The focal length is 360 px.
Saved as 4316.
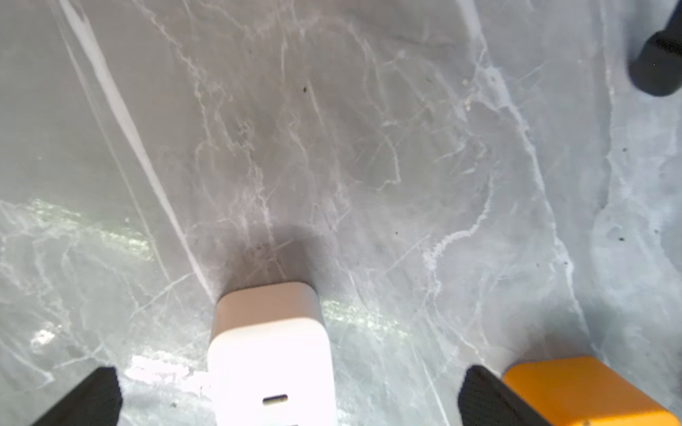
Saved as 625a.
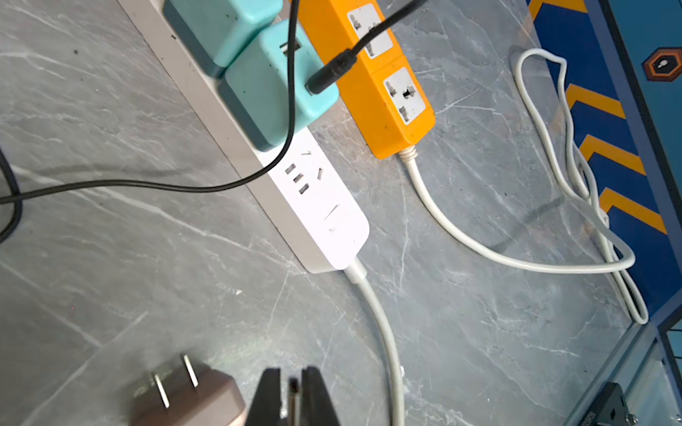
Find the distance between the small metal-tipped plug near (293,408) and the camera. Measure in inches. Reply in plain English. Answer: Looks like 3.1 inches.
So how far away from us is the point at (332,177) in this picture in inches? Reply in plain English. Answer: Depth: 8.3 inches.
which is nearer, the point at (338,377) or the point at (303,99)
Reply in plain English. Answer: That would be the point at (303,99).
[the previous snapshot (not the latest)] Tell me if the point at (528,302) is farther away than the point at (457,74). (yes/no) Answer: yes
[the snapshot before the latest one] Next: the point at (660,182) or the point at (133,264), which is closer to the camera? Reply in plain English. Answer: Going with the point at (133,264).
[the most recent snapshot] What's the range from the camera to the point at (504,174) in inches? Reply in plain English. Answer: The depth is 16.1 inches.
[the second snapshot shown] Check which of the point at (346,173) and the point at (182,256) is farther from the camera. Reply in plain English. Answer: The point at (346,173).
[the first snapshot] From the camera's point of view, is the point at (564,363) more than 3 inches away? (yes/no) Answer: yes
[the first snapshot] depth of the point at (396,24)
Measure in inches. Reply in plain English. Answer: It's about 5.0 inches away.
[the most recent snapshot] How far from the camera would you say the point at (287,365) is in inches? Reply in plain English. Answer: Close to 7.8 inches.
